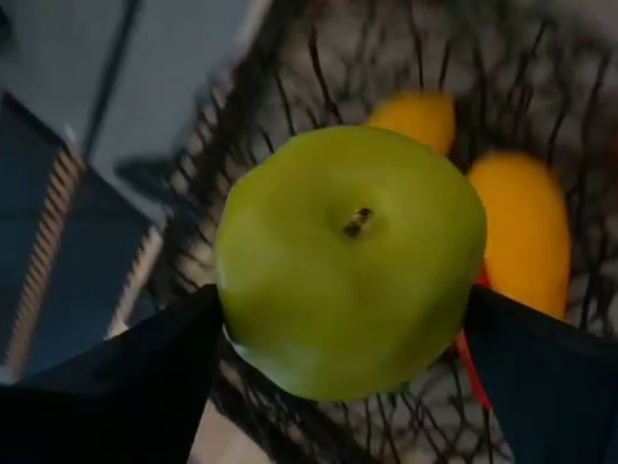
Operator: Looking at the picture, what's the actual width of the apple at column 349, row 258, in meters? Leave out the unit.
Robot: 0.061
Operator: i need the depth for the apple at column 349, row 258
Answer in meters. Leave out the unit.
Robot: 0.089
